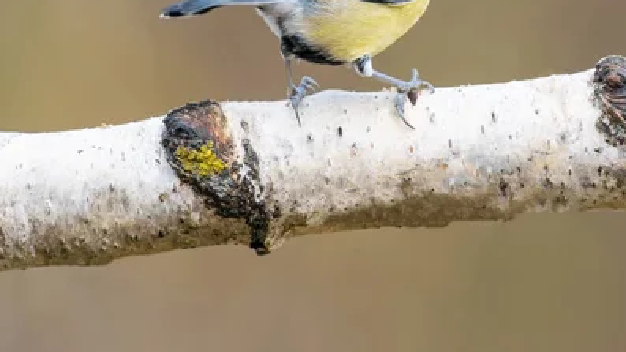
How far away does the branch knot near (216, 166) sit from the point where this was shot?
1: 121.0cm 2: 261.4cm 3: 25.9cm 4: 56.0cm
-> 4
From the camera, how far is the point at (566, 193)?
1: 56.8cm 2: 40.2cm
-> 1
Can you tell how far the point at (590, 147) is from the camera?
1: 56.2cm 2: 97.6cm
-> 1
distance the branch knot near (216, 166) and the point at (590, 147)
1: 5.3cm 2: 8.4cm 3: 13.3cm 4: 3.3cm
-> 3
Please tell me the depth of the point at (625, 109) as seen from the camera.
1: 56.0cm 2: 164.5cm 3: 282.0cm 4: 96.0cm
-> 1
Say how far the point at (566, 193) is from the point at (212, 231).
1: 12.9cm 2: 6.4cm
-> 1
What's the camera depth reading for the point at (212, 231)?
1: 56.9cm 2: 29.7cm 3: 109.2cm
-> 1
